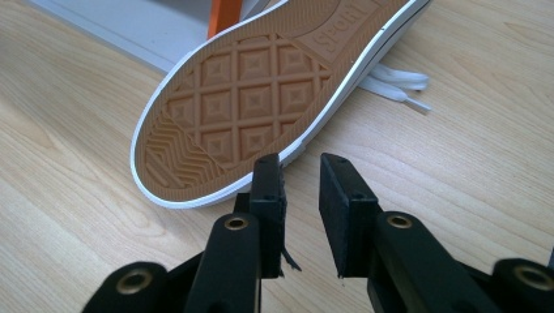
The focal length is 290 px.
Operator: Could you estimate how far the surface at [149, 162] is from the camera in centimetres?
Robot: 17.7
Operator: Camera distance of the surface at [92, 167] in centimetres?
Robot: 21.4
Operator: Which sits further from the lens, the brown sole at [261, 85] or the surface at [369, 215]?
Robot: brown sole at [261, 85]
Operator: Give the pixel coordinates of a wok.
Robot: not in the image
